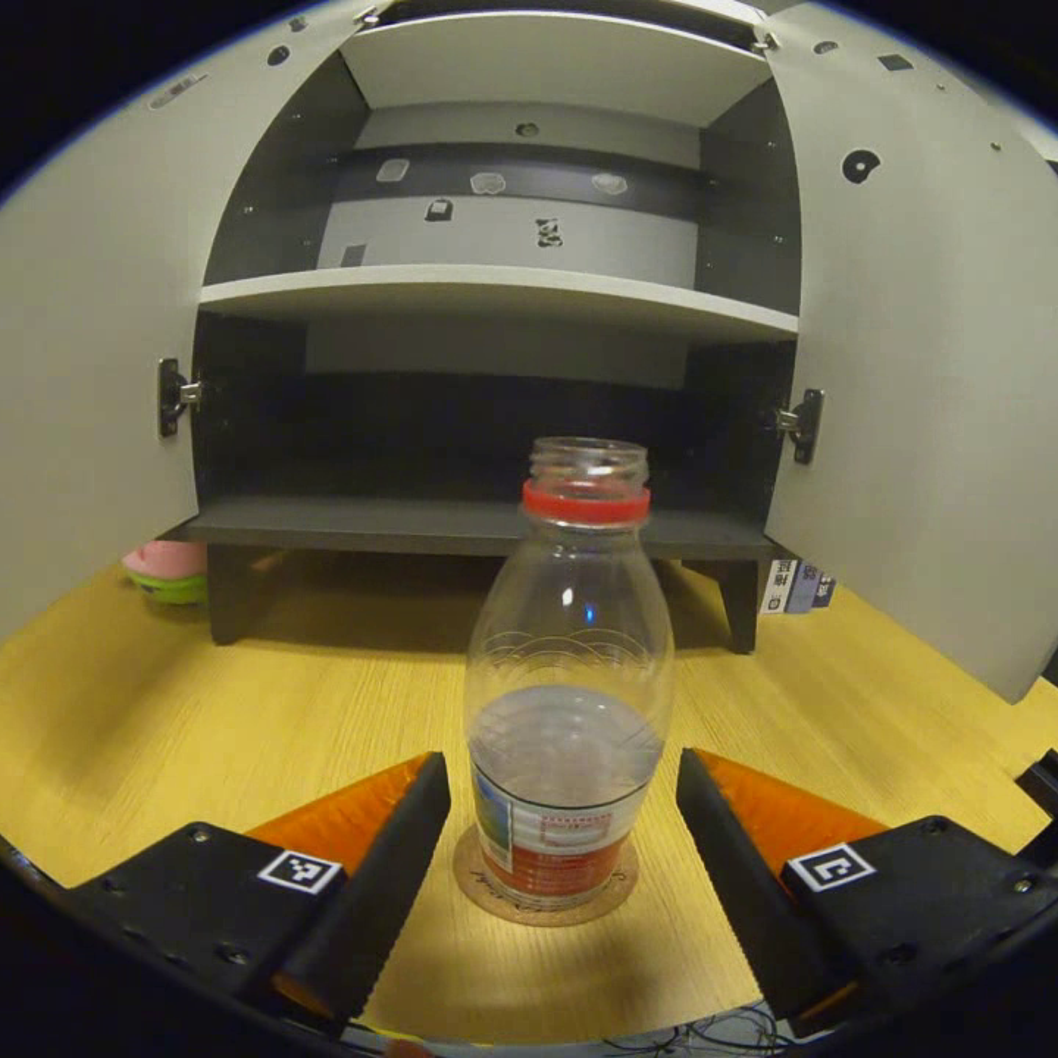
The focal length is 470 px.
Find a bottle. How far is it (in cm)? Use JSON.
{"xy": [573, 644], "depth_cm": 10.4}
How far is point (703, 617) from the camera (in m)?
0.449
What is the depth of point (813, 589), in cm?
46.5
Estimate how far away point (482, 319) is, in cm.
46.5
